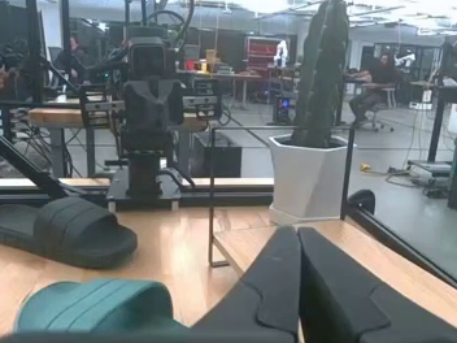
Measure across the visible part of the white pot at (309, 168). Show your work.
Physical span ≈ 11.1 cm
Opposite edges: (274, 179), (343, 179)
Span in pixels = 343 - 274 = 69 px
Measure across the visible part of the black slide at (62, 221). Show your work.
Physical span ≈ 8.7 cm
Opposite edges: (52, 259), (69, 197)
Span in pixels = √((69 - 52)² + (259 - 197)²) = 64 px
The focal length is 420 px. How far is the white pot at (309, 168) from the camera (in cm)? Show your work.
Depth = focal length · physical span / span in pixels = 420 · 11.1 / 69 = 67.6 cm
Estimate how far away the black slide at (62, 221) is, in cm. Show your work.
Depth = focal length · physical span / span in pixels = 420 · 8.7 / 64 = 57.1 cm
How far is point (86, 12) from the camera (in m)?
4.228
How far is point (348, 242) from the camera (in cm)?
54.2
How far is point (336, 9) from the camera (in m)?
0.630
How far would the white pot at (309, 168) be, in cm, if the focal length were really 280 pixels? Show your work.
Depth = focal length · physical span / span in pixels = 280 · 11.1 / 69 = 45.0 cm
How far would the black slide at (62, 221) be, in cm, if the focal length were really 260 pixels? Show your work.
Depth = focal length · physical span / span in pixels = 260 · 8.7 / 64 = 35.3 cm
